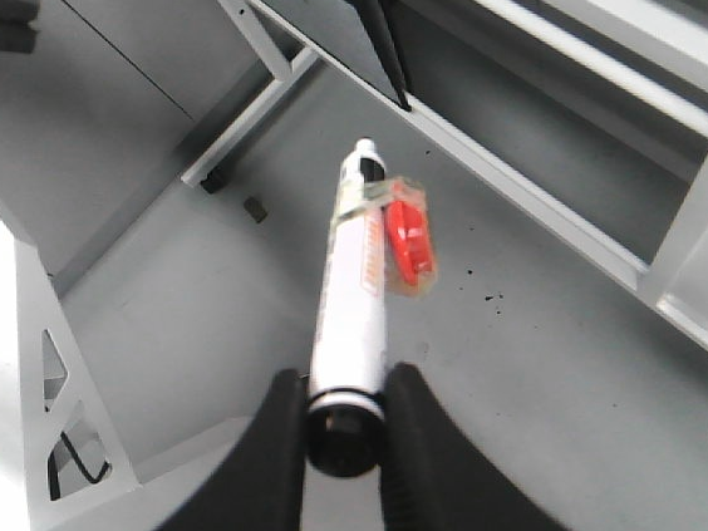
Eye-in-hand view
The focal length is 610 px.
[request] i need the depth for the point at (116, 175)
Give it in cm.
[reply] It's 114.3 cm away.
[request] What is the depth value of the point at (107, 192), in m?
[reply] Close to 1.161 m.
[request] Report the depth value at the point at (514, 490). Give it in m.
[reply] I'd say 0.075 m.
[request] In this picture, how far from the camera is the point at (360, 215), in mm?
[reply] The point at (360, 215) sits about 157 mm away.
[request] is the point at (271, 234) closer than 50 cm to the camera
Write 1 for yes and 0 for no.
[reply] 0
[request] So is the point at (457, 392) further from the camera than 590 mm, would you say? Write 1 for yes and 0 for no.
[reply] 1
